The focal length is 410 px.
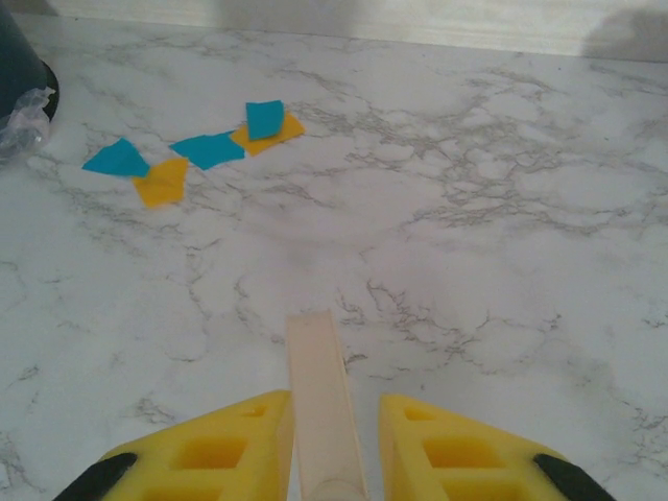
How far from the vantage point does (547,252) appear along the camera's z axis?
339 millimetres

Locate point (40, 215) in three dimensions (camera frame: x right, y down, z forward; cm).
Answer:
(-25.2, -3.3, 34.9)

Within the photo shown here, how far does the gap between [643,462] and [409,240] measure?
8.38 inches

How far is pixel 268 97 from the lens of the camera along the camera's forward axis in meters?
0.435

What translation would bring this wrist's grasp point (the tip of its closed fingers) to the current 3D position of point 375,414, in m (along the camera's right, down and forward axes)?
(0.027, 0.070, 0.176)

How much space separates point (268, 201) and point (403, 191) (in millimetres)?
120

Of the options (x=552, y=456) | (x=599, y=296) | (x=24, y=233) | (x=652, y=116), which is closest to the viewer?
(x=552, y=456)

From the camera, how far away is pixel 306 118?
0.418m

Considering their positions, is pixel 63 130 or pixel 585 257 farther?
pixel 63 130

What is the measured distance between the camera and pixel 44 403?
0.269m

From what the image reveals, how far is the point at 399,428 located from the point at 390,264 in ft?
0.858

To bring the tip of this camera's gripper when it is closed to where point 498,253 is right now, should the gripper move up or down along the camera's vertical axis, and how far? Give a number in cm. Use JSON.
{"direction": "up", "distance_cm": 3.7}

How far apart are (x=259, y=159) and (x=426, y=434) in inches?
13.78

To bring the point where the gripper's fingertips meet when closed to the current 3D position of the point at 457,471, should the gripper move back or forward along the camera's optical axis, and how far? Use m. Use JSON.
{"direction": "back", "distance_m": 0.034}

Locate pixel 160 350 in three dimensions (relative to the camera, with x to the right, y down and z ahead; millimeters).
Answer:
(-123, 68, 289)

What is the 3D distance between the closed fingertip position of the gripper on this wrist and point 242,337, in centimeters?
21.5

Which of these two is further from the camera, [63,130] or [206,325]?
[63,130]

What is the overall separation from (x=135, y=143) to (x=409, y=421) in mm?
405

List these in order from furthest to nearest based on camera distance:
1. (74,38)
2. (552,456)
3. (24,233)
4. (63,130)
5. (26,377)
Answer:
(74,38)
(63,130)
(24,233)
(26,377)
(552,456)

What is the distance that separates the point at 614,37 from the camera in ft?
1.518

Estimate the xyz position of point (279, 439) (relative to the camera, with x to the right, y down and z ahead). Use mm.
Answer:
(-10, 34, 74)

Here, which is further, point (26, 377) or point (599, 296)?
point (599, 296)

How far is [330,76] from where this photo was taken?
0.455 metres

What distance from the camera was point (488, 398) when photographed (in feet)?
0.907

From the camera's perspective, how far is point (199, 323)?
301 millimetres

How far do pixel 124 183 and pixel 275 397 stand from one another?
0.348 meters

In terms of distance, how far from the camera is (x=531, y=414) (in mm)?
271
